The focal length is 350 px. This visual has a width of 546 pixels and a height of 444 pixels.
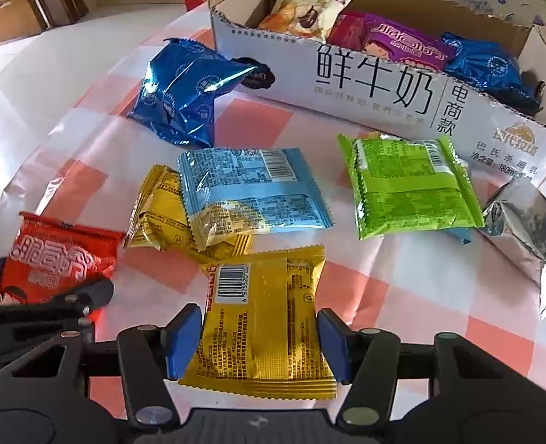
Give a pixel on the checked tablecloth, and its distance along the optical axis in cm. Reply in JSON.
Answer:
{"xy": [362, 286], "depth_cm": 19.8}

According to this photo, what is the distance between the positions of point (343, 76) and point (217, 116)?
108 mm

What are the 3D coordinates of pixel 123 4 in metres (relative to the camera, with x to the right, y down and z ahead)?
(-0.557, -0.831, 1.056)

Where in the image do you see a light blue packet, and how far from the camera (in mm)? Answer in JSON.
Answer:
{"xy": [250, 193], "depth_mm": 211}

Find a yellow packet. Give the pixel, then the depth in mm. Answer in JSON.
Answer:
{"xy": [264, 325], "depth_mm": 137}

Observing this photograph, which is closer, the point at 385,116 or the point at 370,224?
the point at 370,224

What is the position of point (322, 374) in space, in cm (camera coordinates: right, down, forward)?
(1.9, 5.8, 12.4)

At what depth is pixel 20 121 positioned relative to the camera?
760 mm

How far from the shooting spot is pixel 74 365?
0.223 feet

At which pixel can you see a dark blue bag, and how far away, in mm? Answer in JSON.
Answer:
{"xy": [183, 98], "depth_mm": 227}

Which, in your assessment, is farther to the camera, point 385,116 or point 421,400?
point 385,116

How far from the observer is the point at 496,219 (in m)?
0.19

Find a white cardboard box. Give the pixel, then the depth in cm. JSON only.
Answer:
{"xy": [385, 89], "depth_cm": 21.9}

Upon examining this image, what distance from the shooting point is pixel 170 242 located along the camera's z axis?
206 millimetres

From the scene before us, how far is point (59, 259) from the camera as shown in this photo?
189 millimetres

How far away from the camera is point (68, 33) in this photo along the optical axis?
3.285 ft

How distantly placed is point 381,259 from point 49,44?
137.6 cm

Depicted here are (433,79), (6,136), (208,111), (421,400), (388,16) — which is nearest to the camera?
(421,400)

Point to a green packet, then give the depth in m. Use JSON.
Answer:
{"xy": [409, 188], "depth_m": 0.195}

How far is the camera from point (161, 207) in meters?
0.21

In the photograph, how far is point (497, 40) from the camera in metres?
0.29

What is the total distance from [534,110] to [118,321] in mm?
359

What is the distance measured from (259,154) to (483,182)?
0.554 ft
